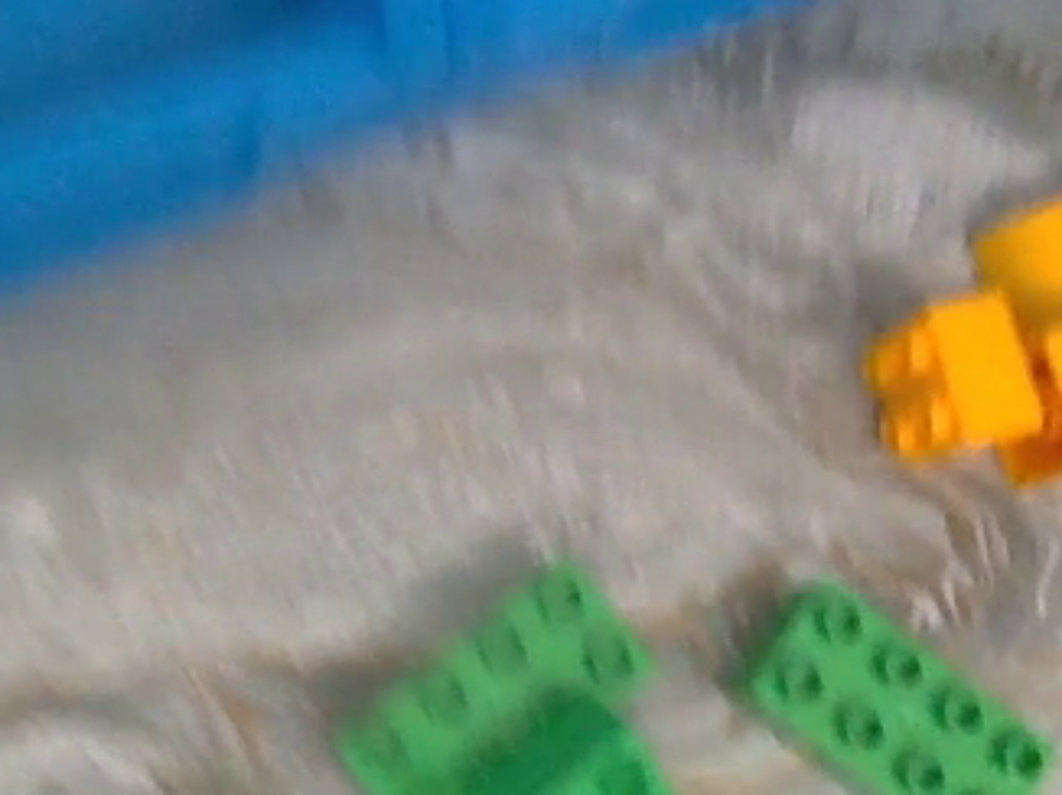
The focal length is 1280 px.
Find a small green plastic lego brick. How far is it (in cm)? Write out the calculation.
Pixel: (842, 679)
Edge pixels: (852, 784), (943, 665)
Size in pixels = √((943 − 852)² + (784 − 665)²) = 150 px
Real size ≈ 3.3 cm
Depth = focal length × real size / size in pixels = 1280 × 3.3 / 150 = 28.2 cm
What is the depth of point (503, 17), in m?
0.255
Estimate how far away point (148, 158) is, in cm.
24.6
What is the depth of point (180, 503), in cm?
28.6
